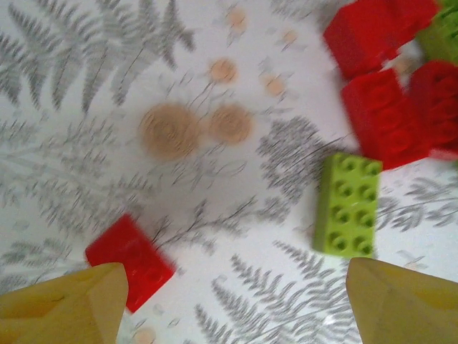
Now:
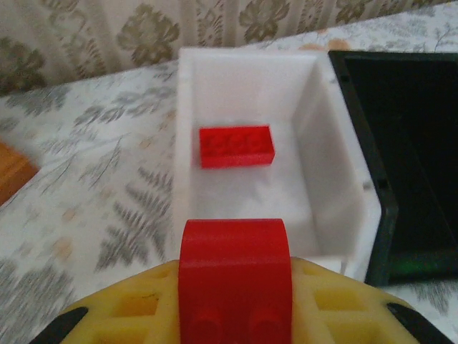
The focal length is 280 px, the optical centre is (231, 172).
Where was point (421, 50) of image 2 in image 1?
out of view
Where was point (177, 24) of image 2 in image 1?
out of view
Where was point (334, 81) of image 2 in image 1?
out of view
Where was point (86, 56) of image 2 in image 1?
out of view
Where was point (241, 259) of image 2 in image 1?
moved
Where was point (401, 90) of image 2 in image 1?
out of view
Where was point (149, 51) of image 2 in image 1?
out of view
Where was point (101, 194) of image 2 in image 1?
out of view
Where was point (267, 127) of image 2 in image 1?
out of view
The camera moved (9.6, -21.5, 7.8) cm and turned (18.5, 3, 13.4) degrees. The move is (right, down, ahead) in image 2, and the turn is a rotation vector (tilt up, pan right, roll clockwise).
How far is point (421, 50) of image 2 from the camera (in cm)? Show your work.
Match in image 1: out of view, so can't triangulate
Depth by eye ~ 36.4 cm
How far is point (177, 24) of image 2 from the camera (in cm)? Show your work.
Match in image 1: out of view, so can't triangulate
Depth by eye ~ 30.5 cm
